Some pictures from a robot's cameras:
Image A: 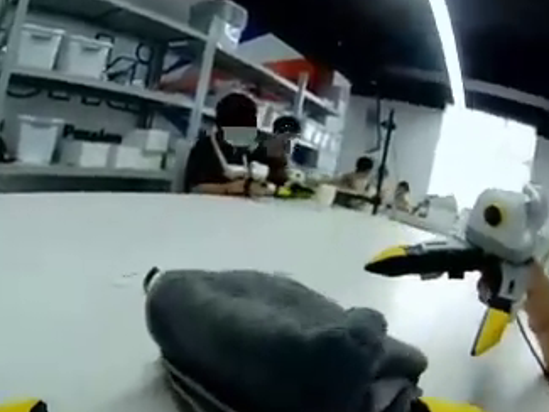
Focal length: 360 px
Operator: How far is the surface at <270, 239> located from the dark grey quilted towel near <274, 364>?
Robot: Around 689 mm.
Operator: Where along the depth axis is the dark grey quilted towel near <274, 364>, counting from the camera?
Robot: Around 172 mm.
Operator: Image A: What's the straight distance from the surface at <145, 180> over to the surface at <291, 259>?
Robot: Around 2555 mm.
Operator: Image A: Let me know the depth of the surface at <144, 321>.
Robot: Around 332 mm.
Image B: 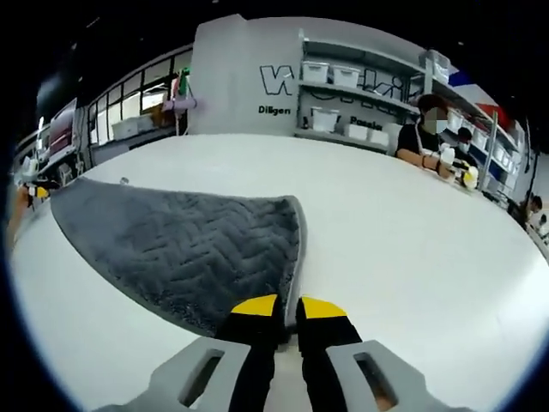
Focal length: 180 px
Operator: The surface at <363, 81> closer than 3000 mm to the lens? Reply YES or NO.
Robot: YES.
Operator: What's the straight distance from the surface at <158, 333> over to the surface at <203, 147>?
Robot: Around 632 mm.
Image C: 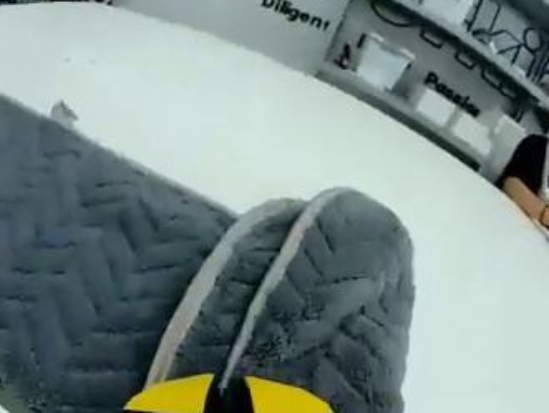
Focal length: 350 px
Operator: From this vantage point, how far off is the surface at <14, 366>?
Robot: Around 91 mm.
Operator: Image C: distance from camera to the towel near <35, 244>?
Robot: Around 133 mm.
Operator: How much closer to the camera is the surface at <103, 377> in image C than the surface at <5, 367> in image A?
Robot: 88 mm.
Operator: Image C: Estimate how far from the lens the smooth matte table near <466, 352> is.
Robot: Around 224 mm.
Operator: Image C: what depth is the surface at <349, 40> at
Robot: Around 2294 mm.
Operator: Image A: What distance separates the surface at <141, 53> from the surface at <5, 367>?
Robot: Around 3220 mm.
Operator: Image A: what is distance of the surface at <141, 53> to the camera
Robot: Around 2866 mm.
